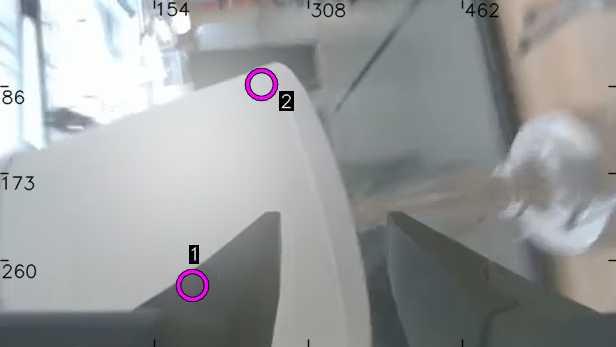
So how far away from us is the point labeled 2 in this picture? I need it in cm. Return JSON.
{"result_cm": 27.1}
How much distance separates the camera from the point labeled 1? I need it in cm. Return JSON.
{"result_cm": 6.6}
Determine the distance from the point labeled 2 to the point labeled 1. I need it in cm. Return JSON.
{"result_cm": 21.9}
